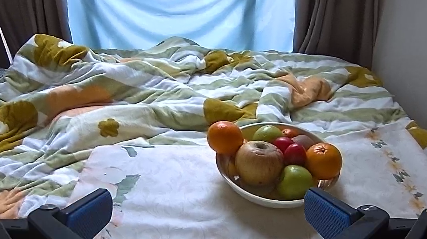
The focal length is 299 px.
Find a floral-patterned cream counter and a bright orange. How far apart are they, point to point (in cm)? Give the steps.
Floral-patterned cream counter: pixel (175, 202), depth ≈ 41.4 cm
Bright orange: pixel (224, 136), depth ≈ 43.2 cm
Gap in the image plane ≈ 11.8 cm
Depth gap = 43.2 - 41.4 = 1.8 cm
Straight-line distance = sqrt(gap in the image plane^2 + depth gap^2) = sqrt(11.8^2 + 1.8^2) = 11.9 cm
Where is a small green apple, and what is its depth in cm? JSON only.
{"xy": [294, 183], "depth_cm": 38.4}
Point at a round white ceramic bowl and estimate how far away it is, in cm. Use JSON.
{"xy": [260, 198], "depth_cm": 37.7}
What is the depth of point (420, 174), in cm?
42.9
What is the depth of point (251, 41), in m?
1.64
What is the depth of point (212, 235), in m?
0.36
